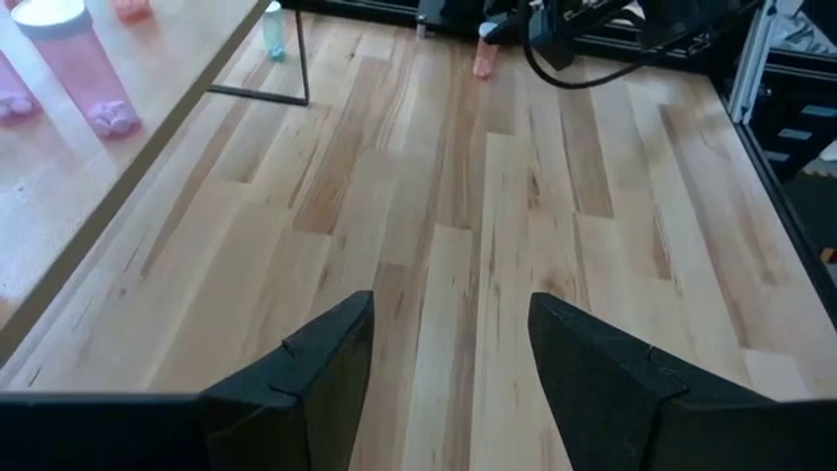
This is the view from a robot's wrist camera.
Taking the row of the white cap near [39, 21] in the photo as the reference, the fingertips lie below it.
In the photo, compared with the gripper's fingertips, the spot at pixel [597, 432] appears lower.
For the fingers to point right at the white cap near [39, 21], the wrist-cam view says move up.
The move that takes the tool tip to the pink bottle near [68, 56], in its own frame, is 16.9 cm to the left, 6.8 cm up and 10.8 cm forward.
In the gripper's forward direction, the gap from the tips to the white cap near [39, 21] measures 9.7 cm.
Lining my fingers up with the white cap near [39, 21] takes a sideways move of 16.9 cm to the left.
